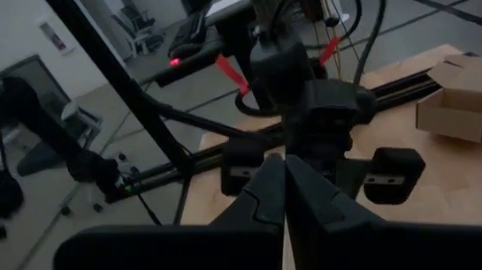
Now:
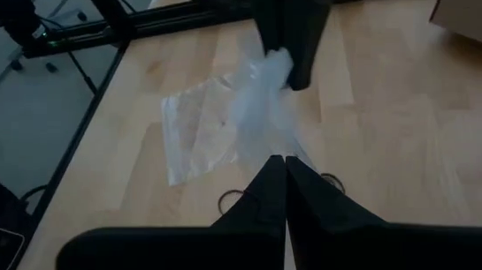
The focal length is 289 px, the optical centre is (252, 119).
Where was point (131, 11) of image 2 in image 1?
[189, 154]
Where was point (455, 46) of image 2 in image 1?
[442, 142]
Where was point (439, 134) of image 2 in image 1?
[451, 212]
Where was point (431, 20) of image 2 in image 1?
[417, 127]
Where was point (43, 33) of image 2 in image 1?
[122, 182]
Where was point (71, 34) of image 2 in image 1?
[140, 179]
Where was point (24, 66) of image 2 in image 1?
[72, 210]
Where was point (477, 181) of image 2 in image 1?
out of view
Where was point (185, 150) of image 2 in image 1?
hidden
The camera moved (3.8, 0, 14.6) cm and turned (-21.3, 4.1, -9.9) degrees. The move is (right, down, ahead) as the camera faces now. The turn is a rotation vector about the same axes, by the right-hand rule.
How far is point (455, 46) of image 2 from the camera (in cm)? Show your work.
Match in image 1: (442, 142)
Lens distortion: small
Without the rotation = (442, 142) rotated by (21.3, -4.1, 9.9) degrees = (420, 65)
Shift in x = 420 - 455 = -35 px
Pixels from centre = 420 - 252 = 168 px
Depth = (focal length * move right - pixels from centre * move ahead) / shift = (289 * 3.8 - 168 * 14.6) / (-35) = (1098.2 - 2452.8) / (-35) = -1354.6 / (-35) = 38.7 cm
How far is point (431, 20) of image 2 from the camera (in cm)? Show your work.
Match in image 1: (417, 127)
Lens distortion: small
Without the rotation = (417, 127) rotated by (21.3, -4.1, 9.9) degrees = (402, 46)
Shift in x = 402 - 431 = -29 px
Pixels from centre = 402 - 252 = 150 px
Depth = (focal length * move right - pixels from centre * move ahead) / shift = (289 * 3.8 - 150 * 14.6) / (-29) = (1098.2 - 2190) / (-29) = -1091.8 / (-29) = 37.6 cm
